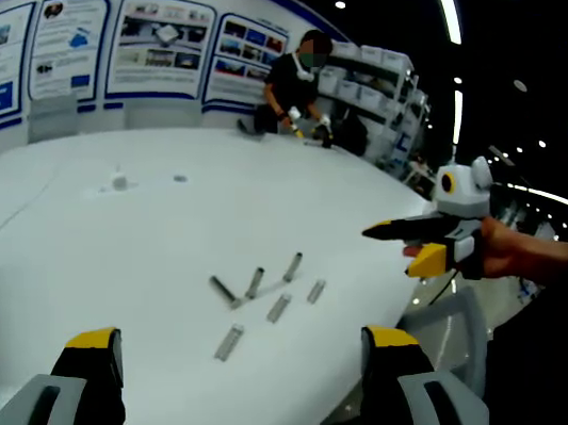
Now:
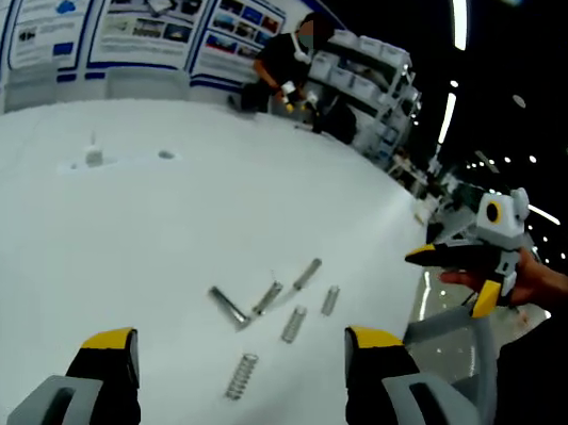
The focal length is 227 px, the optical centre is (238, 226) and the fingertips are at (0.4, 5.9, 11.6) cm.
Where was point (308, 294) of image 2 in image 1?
[295, 284]
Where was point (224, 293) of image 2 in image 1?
[221, 281]
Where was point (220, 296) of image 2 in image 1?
[217, 283]
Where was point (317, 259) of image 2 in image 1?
[299, 252]
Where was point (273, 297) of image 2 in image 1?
[259, 282]
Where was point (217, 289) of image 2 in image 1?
[216, 278]
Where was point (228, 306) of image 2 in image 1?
[224, 291]
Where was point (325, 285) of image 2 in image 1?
[312, 278]
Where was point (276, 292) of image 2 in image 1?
[260, 276]
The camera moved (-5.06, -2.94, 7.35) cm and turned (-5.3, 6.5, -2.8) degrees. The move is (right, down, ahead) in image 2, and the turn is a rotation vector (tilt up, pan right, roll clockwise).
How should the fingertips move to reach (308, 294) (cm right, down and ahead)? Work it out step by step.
Same point in image 1: (295, 284)
Lens distortion: small
With the camera's turn undone = (295, 284) rotated by (5.3, -6.5, 2.8) degrees = (265, 263)
Disparity in x = 265 - 308 = -43 px
Pixels from centre = 265 - 238 = 27 px
Depth = (focal length * move right - pixels from centre * move ahead) / disparity = (227 * (-5.06) - 27 * 7.35) / (-43) = (-1148.62 - 198.45) / (-43) = -1347.07 / (-43) = 31.3 cm
Right of the camera ~ 10.4 cm
Down from the camera ~ 10.2 cm
From the fingertips = (right, down, depth) - fingertips = (10.4, 10.2, 31.3) - (0.4, 5.9, 11.6) = (10.0, 4.3, 19.7) cm
Between the fingers? no
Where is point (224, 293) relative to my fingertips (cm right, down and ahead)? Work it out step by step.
Same point in image 1: (221, 281)
Lens distortion: small
With the camera's turn undone = (221, 281) rotated by (5.3, -6.5, 2.8) degrees = (193, 258)
Disparity in y = 258 - 293 = -35 px
Pixels from centre = 258 - 226 = 32 px
Depth = (focal length * move down - pixels from centre * move ahead) / disparity = (227 * (-2.94) - 32 * 7.35) / (-35) = (-667.38 - 235.2) / (-35) = -902.58 / (-35) = 25.8 cm
Right of the camera ~ -1.7 cm
Down from the camera ~ 8.0 cm
From the fingertips = (right, down, depth) - fingertips = (-1.7, 8.0, 25.8) - (0.4, 5.9, 11.6) = (-2.1, 2.1, 14.2) cm
Between the fingers? no
